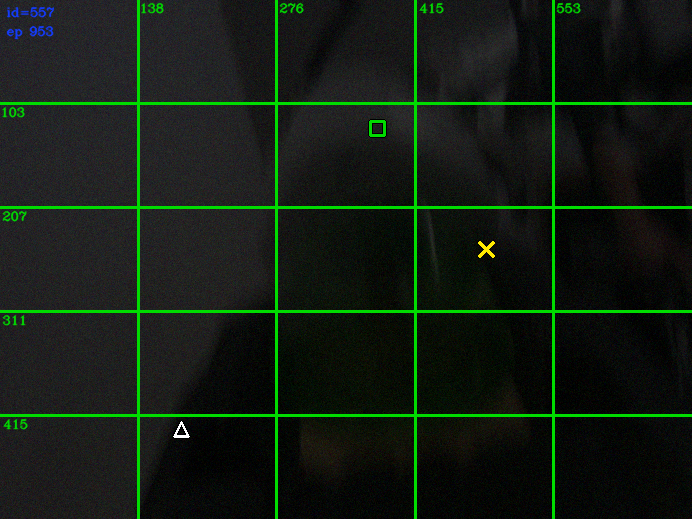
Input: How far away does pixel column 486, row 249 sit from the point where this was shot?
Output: Roughly 90 millimetres from the viewpoint.
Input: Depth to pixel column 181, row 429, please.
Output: Somewhere near 64 millimetres.
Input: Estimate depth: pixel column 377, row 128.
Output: Looks like 91 millimetres.
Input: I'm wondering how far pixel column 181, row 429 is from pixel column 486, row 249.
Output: I'd say 63 millimetres.
